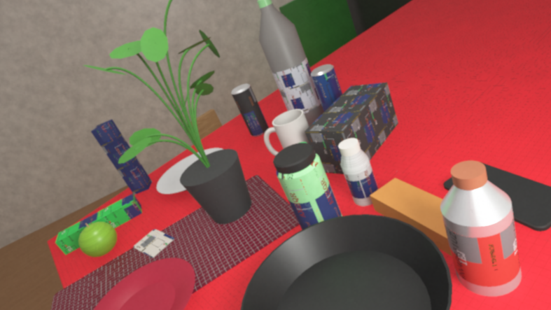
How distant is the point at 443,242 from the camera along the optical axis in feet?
1.504

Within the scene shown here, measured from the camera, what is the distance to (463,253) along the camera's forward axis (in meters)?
0.385

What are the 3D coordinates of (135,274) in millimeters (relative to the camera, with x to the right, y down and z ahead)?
(-239, 204, 654)

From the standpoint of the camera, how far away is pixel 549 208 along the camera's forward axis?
0.453 metres

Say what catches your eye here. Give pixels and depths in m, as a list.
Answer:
- card (153, 243): 0.748 m
- jar (306, 185): 0.515 m
- bottle (481, 231): 0.358 m
- can (250, 110): 0.972 m

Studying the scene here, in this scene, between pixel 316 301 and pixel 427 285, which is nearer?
pixel 427 285

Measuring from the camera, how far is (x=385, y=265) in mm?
480

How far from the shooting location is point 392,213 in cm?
53.5

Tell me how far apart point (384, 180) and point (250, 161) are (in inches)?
13.85

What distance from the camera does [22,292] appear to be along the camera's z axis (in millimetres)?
2243

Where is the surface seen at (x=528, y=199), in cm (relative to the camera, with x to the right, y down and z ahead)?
(31.7, 5.5, 47.7)

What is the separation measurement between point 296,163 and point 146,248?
0.402 meters

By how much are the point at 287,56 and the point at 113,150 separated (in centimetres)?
48.1

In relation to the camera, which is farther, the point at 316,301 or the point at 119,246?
the point at 119,246

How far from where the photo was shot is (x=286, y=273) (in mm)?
517

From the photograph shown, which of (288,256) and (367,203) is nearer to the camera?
(288,256)

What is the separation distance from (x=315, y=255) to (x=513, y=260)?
0.786ft

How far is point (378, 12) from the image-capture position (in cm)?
242.4
